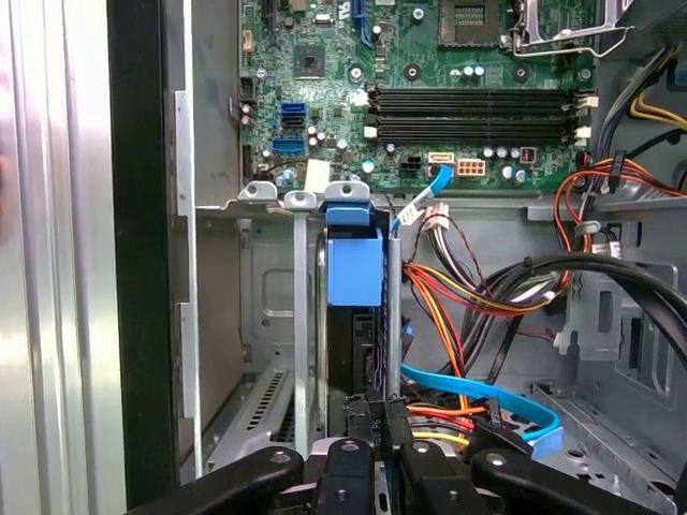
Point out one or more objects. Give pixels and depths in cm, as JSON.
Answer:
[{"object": "disk", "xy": [352, 268], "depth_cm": 16.5}]

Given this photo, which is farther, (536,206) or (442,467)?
(536,206)

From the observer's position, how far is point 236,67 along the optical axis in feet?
0.944

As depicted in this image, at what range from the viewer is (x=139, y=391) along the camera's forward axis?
15.3 centimetres

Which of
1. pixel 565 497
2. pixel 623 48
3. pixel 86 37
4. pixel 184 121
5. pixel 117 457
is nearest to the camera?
pixel 565 497

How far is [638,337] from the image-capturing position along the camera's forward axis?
1.010 feet

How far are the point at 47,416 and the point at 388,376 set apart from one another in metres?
0.309

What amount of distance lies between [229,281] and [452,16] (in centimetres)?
23.7

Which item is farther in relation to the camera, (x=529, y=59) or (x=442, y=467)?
(x=529, y=59)

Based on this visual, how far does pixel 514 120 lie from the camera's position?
0.288 metres

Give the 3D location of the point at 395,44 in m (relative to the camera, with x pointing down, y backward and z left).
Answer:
(-0.150, -0.290, -0.036)

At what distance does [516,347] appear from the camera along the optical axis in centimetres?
32.0

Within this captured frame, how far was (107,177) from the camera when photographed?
319 mm

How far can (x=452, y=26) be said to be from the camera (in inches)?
11.33

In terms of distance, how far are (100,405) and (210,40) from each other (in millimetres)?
283

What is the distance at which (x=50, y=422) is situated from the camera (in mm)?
335

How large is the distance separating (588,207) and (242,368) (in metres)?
0.264

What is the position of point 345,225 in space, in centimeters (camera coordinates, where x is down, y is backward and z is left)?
(-1.4, -16.6, -0.1)
